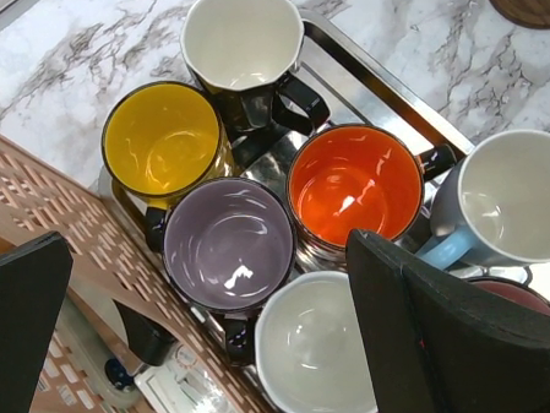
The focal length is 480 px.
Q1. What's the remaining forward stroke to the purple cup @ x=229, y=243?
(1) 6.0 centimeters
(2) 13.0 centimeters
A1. (2)

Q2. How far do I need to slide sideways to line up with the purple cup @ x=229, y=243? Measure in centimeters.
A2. Right: 0.8 centimeters

